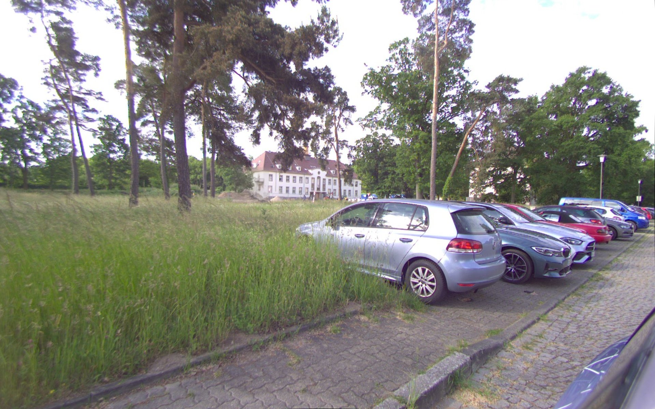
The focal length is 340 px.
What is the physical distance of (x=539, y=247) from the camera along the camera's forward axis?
6192 millimetres

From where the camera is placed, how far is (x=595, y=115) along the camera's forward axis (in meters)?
70.2

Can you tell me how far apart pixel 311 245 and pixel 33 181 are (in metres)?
99.6

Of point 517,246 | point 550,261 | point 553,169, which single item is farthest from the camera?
point 553,169

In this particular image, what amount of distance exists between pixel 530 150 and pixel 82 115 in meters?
70.5

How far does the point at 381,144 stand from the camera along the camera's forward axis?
78229 mm

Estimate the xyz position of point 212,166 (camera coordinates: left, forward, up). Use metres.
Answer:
(15.67, 47.73, 4.62)

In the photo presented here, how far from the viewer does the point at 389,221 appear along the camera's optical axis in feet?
18.3

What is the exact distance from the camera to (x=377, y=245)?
4990 millimetres

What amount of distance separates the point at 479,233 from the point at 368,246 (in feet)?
5.27

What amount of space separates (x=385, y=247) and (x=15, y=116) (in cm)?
10666

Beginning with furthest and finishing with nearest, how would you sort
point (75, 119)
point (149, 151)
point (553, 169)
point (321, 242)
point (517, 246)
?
point (553, 169), point (149, 151), point (75, 119), point (517, 246), point (321, 242)

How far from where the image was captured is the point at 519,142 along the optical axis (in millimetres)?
60044

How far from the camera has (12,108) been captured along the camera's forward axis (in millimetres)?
79964

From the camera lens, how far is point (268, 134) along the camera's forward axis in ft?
41.5

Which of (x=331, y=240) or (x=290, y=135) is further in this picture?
(x=290, y=135)

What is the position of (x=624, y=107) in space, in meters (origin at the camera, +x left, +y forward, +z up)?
(-54.74, 61.55, 16.35)

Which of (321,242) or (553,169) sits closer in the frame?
(321,242)

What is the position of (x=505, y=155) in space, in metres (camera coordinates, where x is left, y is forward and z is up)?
(-30.66, 56.92, 7.21)

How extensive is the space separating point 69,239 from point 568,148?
76.4 metres

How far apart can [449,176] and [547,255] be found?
48334mm

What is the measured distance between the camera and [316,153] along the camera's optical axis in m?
62.1

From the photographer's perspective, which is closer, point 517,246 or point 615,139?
point 517,246
